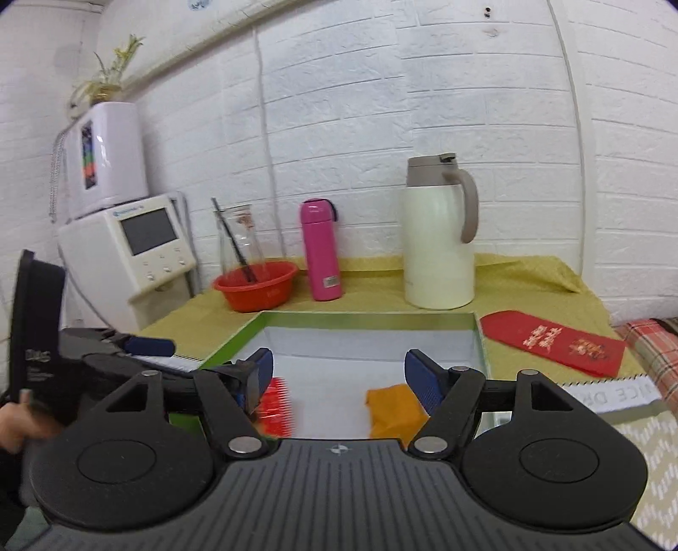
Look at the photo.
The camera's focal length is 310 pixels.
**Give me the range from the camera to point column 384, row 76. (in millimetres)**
539

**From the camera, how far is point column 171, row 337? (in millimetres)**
530

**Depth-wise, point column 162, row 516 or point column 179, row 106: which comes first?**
point column 162, row 516

